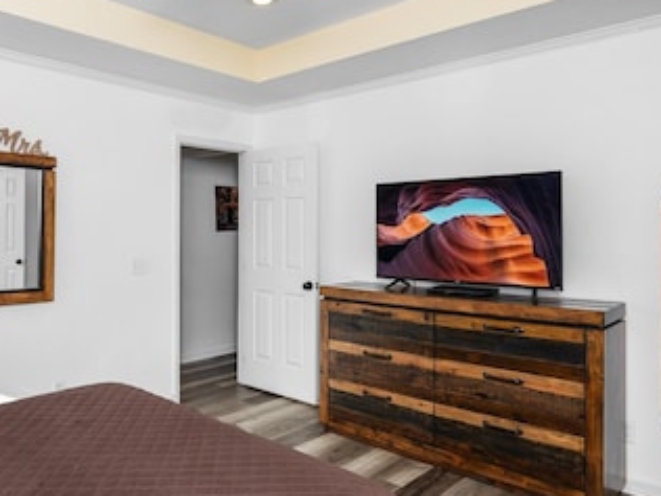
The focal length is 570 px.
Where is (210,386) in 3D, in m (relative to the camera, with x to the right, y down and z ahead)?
(-1.06, 1.17, 4.81)

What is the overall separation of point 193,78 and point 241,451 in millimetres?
2792

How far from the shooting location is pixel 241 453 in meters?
1.75

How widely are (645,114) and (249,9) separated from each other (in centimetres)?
214

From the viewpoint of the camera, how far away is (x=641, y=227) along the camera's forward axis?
330cm

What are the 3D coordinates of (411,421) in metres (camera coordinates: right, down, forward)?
(0.42, 1.00, 3.54)

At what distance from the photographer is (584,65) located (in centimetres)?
340

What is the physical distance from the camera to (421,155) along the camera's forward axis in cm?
396

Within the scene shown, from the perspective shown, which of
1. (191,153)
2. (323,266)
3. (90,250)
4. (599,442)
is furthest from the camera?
(191,153)

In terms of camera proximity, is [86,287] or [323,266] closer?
[86,287]

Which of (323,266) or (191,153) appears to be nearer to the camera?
(323,266)

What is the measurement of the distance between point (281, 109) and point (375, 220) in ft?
4.29

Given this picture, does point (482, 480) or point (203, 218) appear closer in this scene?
point (482, 480)

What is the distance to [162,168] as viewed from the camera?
398 centimetres

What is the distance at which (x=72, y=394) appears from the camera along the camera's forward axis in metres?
2.17

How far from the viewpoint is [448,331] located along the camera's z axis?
3.36 metres

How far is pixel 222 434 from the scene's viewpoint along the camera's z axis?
189 cm

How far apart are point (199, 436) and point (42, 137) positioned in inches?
91.4

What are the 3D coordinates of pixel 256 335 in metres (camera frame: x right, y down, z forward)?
(-0.66, 0.73, 4.77)

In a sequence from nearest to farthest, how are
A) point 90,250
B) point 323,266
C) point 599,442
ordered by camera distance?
point 599,442 < point 90,250 < point 323,266

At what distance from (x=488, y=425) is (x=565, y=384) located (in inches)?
18.3

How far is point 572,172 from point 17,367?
336 cm

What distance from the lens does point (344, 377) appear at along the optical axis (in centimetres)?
382
